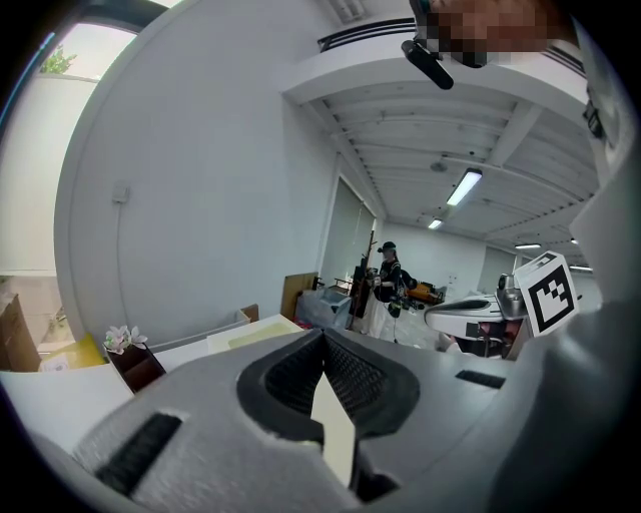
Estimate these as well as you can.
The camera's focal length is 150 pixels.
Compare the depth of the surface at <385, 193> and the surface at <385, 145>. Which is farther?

the surface at <385, 193>

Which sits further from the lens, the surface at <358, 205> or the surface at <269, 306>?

the surface at <358, 205>

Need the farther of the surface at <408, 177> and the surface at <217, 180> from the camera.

the surface at <408, 177>

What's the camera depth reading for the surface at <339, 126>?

1.56 m

